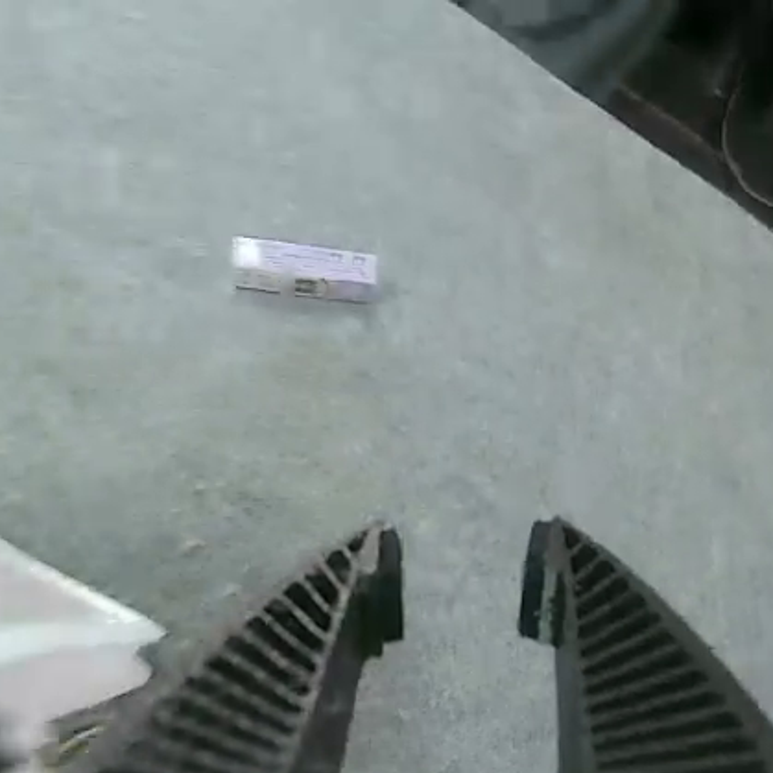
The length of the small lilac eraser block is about 6.2cm.
